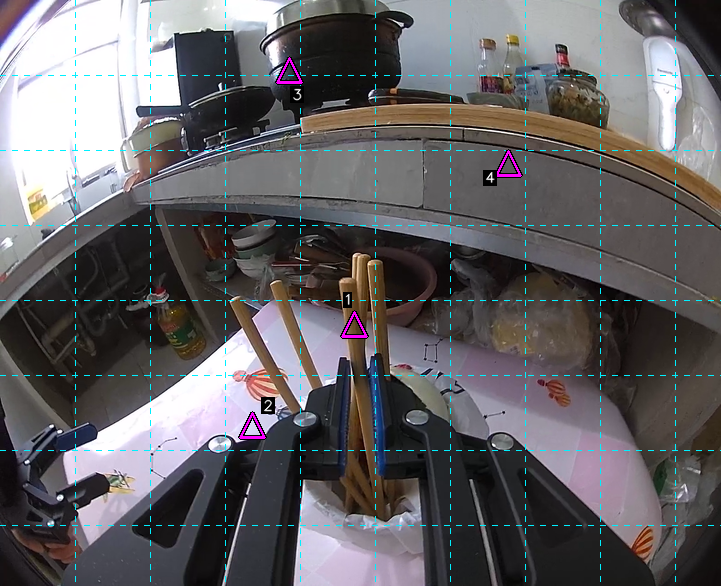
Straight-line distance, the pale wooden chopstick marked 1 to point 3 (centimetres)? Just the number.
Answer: 49.5
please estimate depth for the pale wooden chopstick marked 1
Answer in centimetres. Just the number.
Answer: 11.4
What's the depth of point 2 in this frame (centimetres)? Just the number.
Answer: 32.2
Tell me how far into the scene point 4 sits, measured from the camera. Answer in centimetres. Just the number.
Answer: 15.3
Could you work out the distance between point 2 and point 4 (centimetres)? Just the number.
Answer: 39.4
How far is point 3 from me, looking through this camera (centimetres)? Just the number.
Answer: 35.8
